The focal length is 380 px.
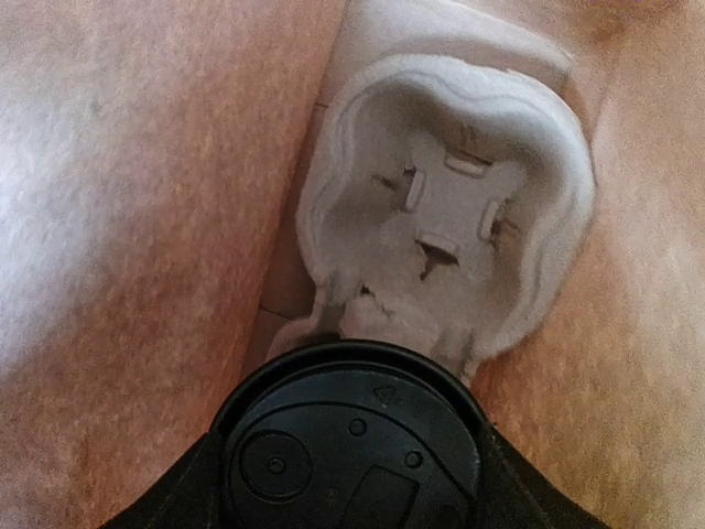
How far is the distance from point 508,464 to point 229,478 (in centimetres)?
6.1

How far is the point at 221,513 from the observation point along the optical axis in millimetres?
72

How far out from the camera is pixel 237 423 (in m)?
0.08

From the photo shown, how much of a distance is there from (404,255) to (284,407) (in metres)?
0.11

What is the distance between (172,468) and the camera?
0.234 feet

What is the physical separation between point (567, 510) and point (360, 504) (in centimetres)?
4.4

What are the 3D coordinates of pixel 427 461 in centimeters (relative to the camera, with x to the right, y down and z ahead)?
(1.9, 4.4, 7.5)

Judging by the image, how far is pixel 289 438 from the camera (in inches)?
3.08

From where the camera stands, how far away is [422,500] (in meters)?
0.07

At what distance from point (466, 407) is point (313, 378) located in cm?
3.7

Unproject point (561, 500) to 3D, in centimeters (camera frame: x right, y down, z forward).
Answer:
(4.2, 4.7, 5.5)

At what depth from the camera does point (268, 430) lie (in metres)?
0.08

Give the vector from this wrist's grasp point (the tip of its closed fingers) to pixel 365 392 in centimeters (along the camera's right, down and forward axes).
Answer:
(0.4, -2.2, -1.1)

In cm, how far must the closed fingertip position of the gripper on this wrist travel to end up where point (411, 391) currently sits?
2.9

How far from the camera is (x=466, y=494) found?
0.232ft

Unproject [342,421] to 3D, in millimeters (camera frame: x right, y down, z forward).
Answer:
(0, 36, 80)

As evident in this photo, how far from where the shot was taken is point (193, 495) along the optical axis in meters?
0.06

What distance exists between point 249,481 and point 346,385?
0.03 metres

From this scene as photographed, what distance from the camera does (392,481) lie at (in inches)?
2.92
